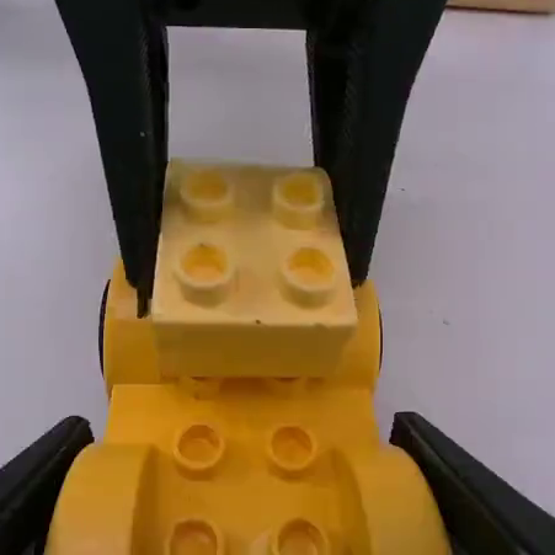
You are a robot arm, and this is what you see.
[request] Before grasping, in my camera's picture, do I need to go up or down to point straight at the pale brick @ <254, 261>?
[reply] up
